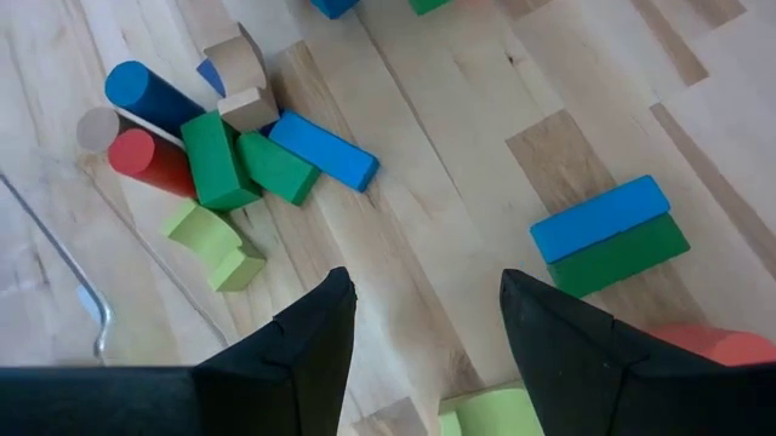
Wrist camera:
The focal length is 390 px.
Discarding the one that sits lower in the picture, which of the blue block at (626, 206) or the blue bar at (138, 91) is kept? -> the blue bar
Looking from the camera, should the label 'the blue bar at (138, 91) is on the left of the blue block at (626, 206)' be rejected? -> no
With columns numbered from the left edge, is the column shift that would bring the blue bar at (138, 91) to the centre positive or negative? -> positive
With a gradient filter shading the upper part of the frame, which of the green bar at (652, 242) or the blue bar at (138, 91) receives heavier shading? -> the blue bar
